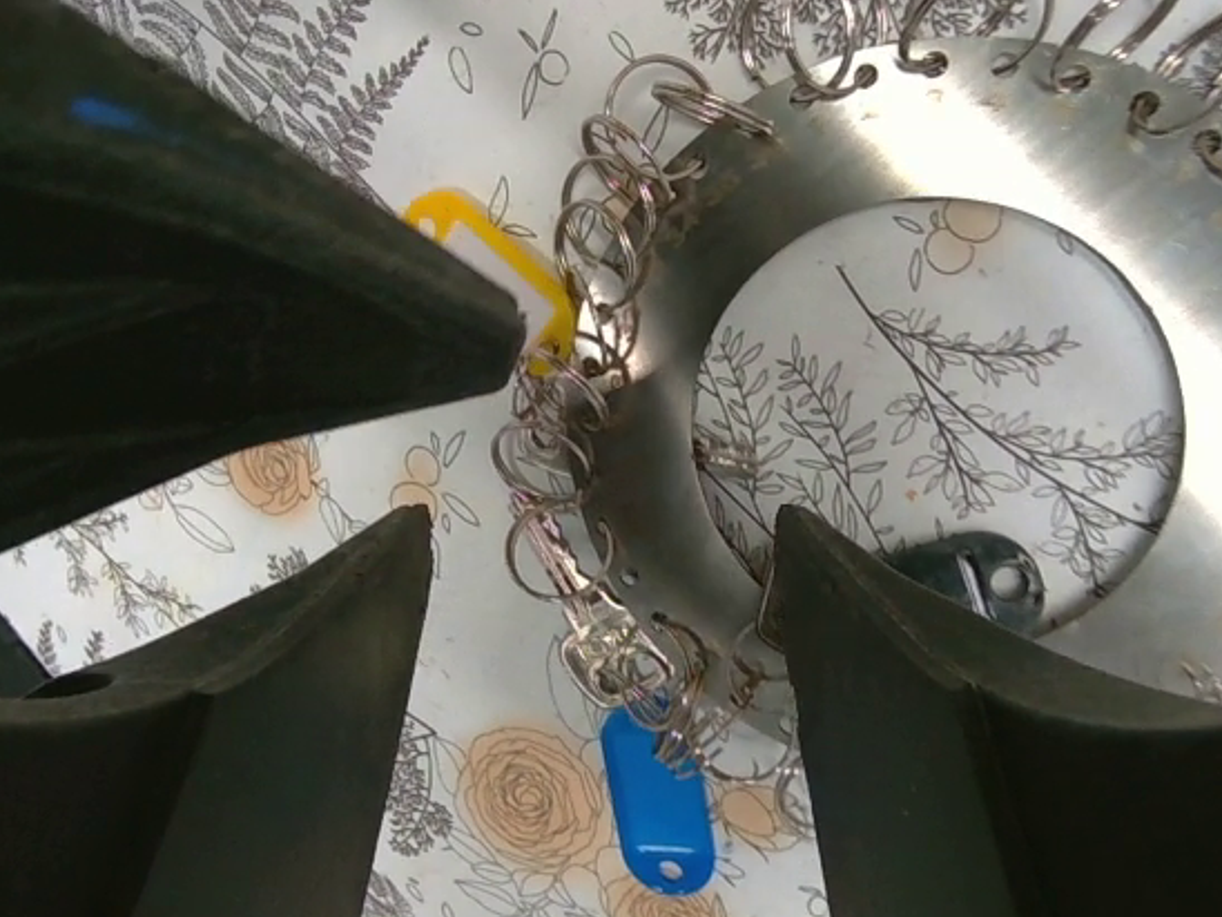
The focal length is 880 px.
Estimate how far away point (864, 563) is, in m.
0.113
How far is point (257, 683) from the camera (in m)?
0.077
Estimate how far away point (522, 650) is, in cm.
20.5
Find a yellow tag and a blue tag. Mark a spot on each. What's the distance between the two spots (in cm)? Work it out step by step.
Yellow tag: at (451, 217), depth ~ 18.8 cm
Blue tag: at (663, 813), depth ~ 19.8 cm
Difference across the image ~ 14.1 cm
Depth difference = 19.8 - 18.8 = 1.0 cm
Straight-line distance = sqrt(difference across the image**2 + depth difference**2) = sqrt(14.1**2 + 1.0**2) = 14.1 cm
